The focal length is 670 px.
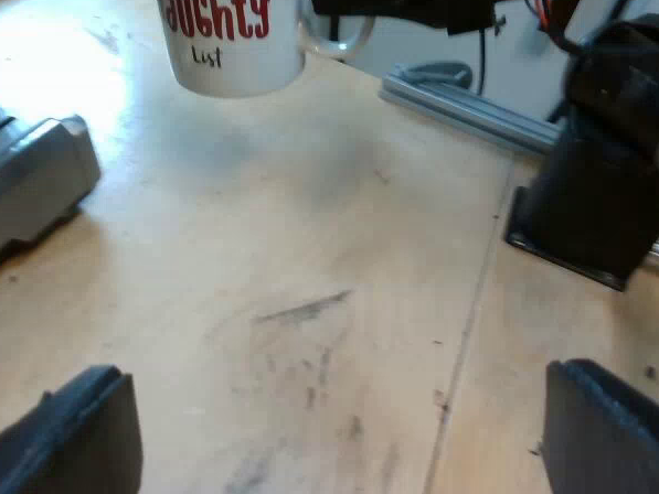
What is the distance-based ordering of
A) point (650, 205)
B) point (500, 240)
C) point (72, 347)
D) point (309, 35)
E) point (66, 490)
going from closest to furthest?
point (66, 490) → point (72, 347) → point (309, 35) → point (650, 205) → point (500, 240)

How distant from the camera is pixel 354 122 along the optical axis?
56.0 cm

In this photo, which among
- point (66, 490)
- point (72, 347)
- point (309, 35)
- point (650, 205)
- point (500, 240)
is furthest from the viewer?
point (500, 240)

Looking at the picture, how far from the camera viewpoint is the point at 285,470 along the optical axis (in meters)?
0.311

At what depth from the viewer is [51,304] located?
348 mm

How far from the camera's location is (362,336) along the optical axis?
1.264ft

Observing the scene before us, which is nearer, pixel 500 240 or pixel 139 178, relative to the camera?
pixel 139 178

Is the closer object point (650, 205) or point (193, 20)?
point (193, 20)

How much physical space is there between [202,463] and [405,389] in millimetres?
118

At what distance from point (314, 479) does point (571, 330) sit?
8.35 inches

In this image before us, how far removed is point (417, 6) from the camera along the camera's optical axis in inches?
13.19

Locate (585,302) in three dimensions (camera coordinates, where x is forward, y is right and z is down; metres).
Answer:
(0.460, 0.175, 0.038)

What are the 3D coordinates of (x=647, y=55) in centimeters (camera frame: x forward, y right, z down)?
(37.9, 17.7, -10.7)

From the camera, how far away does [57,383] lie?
316mm

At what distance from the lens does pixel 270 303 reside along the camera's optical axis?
38.7 cm

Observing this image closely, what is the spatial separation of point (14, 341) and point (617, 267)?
38.4 cm

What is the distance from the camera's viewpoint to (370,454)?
0.328 metres

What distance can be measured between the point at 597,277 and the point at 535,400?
0.449ft

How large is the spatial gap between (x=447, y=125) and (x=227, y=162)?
0.720ft

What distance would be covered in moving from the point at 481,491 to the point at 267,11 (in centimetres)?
26.4

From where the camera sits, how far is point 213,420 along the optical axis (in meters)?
0.321

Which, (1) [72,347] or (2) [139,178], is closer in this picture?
(1) [72,347]

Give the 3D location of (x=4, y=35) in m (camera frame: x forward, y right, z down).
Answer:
(0.520, -0.248, -0.162)
